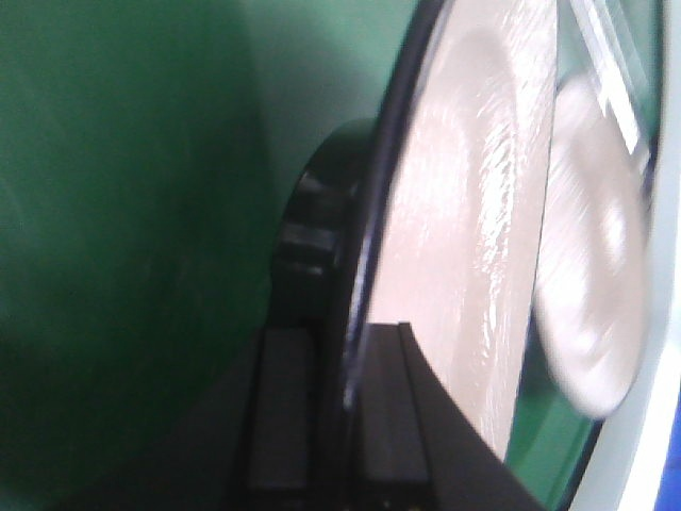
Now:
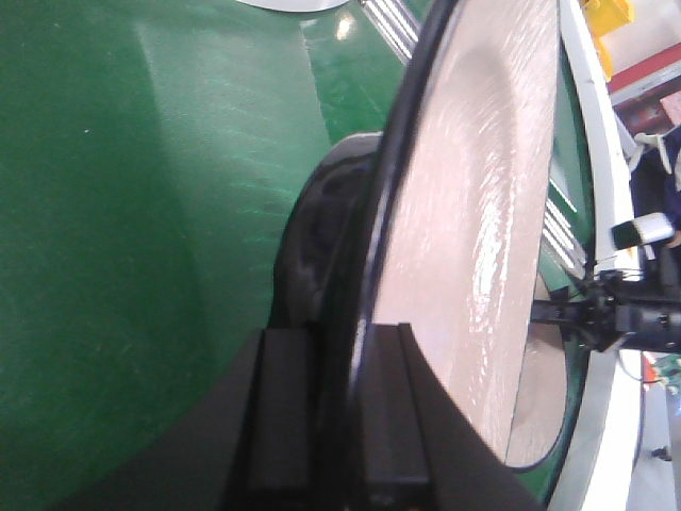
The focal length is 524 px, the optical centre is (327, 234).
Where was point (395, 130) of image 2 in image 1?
moved
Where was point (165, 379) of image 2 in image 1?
[235, 312]
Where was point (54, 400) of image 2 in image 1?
[87, 352]
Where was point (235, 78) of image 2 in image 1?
out of view
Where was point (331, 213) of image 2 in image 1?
moved
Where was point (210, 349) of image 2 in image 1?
hidden
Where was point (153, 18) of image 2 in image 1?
out of view
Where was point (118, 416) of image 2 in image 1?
[177, 368]
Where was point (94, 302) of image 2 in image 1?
[136, 201]
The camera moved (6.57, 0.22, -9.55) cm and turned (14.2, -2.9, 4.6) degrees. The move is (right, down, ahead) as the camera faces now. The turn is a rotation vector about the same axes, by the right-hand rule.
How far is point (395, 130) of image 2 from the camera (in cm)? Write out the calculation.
In image 1: it moved, so can't triangulate
Depth ≈ 9.3 cm
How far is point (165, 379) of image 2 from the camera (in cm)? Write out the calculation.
In image 1: (235, 312)
Lens distortion: small
Corrected for the turn = (235, 312) rotated by (-14.2, 2.9, -4.6) degrees = (269, 458)
Disparity in x = 269 − 165 = 104 px
Pixels from centre = 269 − 327 = -58 px
Depth = (focal length × move right − pixels from centre × move ahead) ÷ disparity = (524 × 6.57 − (-58) × (-9.55)) ÷ 104 = (3442.68 − 553.9) ÷ 104 = 2888.78 ÷ 104 = 27.8 cm
